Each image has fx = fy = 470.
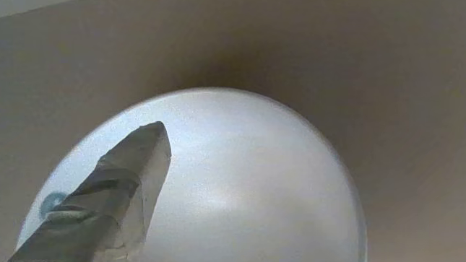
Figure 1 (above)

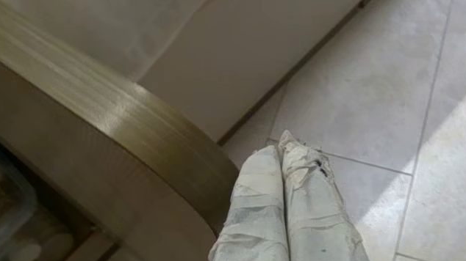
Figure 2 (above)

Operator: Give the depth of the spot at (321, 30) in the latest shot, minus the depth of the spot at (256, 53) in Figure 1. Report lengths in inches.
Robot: 35.4
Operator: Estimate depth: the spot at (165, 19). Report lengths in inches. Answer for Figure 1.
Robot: 11.2
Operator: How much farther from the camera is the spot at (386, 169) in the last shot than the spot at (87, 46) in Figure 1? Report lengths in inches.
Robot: 29.7
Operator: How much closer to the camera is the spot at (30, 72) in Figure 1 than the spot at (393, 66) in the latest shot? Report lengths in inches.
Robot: 35.0
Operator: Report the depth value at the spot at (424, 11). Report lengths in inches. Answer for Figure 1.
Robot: 9.2
